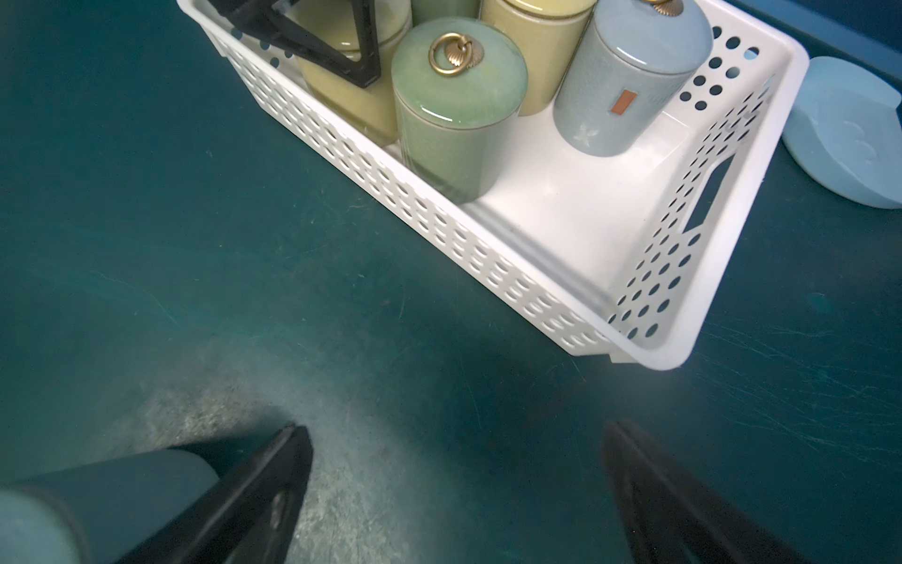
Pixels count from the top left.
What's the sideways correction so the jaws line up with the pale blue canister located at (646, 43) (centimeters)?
right by 12.4

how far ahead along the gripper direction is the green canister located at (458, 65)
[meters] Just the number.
0.140

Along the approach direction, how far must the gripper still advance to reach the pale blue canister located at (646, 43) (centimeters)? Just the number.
18.0

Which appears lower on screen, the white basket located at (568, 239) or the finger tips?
the finger tips

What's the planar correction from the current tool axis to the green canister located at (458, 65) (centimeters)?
right by 0.3; up by 10.4

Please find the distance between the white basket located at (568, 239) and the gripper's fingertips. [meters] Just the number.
0.202

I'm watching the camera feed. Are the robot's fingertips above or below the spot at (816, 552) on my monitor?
above

